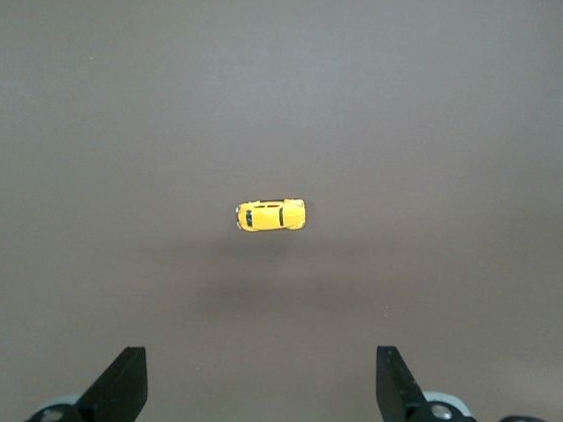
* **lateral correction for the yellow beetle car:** left
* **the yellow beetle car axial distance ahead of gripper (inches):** 17
